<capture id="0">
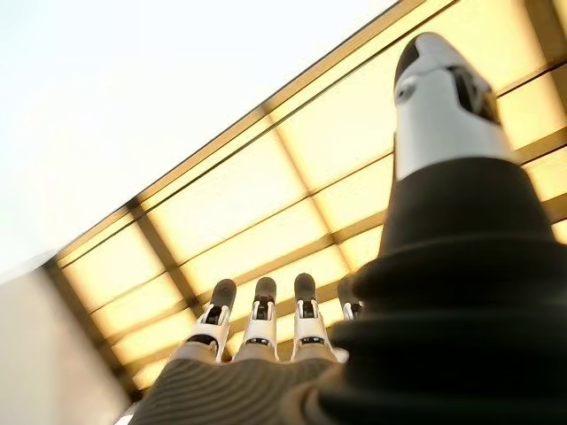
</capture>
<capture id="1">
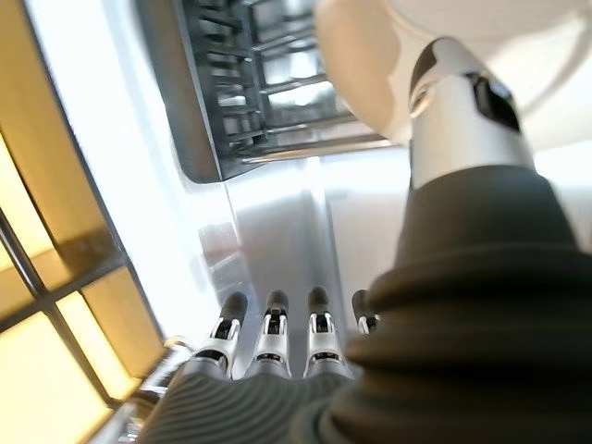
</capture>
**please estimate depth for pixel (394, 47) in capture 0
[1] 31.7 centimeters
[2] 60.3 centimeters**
[2] 60.3 centimeters

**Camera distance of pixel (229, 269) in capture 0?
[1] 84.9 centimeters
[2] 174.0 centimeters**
[1] 84.9 centimeters

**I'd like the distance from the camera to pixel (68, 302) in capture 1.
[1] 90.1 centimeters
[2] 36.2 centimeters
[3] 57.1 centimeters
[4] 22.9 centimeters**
[4] 22.9 centimeters

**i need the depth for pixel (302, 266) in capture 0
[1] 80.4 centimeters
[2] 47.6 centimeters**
[1] 80.4 centimeters

